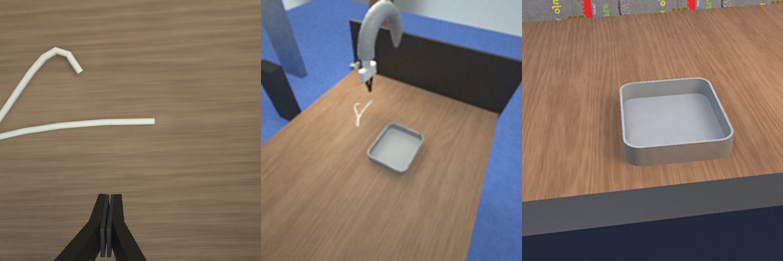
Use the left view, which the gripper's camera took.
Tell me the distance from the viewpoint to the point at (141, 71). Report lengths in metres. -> Maybe 0.223 m.
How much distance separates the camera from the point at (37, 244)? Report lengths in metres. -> I'd say 0.285 m.
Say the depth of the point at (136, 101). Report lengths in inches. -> Close to 9.1 in.
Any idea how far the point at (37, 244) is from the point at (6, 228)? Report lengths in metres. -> approx 0.040 m
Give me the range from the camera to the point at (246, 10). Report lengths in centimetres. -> 20.8 cm from the camera.
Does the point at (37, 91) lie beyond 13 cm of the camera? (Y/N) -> Y.
